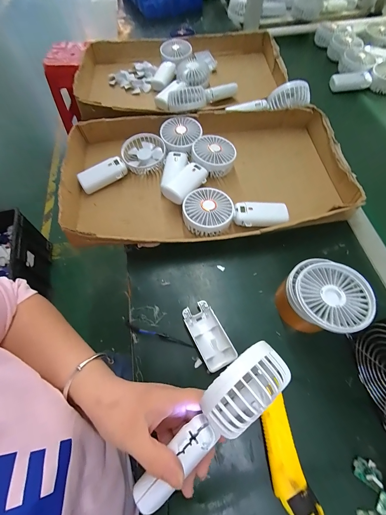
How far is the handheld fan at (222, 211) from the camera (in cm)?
42.2
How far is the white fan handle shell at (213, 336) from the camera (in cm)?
35.0
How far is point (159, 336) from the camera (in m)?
0.350
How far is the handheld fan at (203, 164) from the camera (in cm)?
46.5
